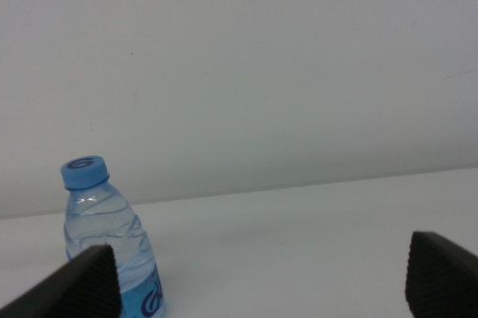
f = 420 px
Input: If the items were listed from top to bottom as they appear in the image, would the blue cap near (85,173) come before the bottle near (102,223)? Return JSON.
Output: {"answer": "yes"}
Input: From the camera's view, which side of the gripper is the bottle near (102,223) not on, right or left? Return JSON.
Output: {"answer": "right"}
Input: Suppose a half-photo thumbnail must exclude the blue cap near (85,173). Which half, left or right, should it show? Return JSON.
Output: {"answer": "right"}
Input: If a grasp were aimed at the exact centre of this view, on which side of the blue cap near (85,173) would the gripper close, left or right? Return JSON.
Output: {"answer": "right"}
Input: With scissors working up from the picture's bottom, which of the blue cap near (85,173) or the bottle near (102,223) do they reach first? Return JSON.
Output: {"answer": "the bottle"}
